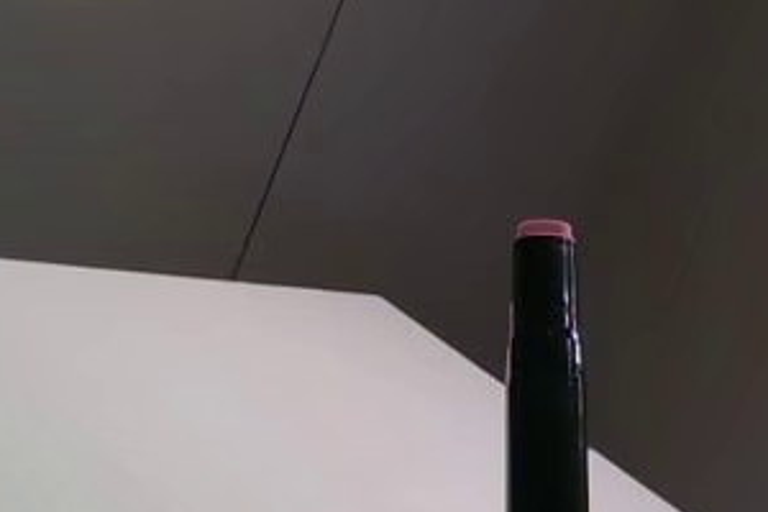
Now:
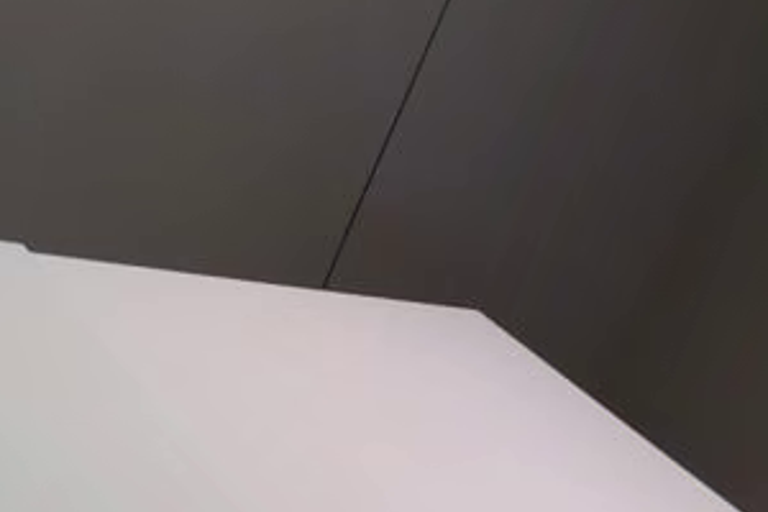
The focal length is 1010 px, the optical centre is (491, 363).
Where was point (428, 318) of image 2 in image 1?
[326, 305]
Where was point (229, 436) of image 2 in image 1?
[127, 422]
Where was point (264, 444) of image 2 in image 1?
[163, 428]
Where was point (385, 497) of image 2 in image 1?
[282, 475]
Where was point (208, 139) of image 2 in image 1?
[101, 134]
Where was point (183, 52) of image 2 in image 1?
[71, 47]
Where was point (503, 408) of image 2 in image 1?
[399, 388]
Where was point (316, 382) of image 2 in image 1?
[213, 369]
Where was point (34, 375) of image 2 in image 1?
out of view
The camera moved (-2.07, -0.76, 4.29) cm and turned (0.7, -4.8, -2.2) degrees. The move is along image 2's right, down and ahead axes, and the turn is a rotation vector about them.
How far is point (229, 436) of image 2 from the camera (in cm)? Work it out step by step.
Match in image 1: (127, 422)
Lens distortion: small
Without the rotation = (127, 422) rotated by (-0.7, 4.8, 2.2) degrees = (218, 421)
Shift in y = 421 - 436 = -15 px
Pixels from centre = 421 - 363 = 58 px
Depth = (focal length * move down - pixels from centre * move ahead) / shift = (1010 * (-0.76) - 58 * 4.29) / (-15) = (-767.6 - 248.82) / (-15) = -1016.42 / (-15) = 67.8 cm
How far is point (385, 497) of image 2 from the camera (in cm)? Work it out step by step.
Match in image 1: (282, 475)
Lens distortion: small
Without the rotation = (282, 475) rotated by (-0.7, 4.8, 2.2) degrees = (364, 479)
Shift in x = 364 - 385 = -21 px
Pixels from centre = 364 - 491 = -127 px
Depth = (focal length * move right - pixels from centre * move ahead) / shift = (1010 * (-2.07) - (-127) * 4.29) / (-21) = (-2090.7 - (-544.83)) / (-21) = -1545.87 / (-21) = 73.6 cm
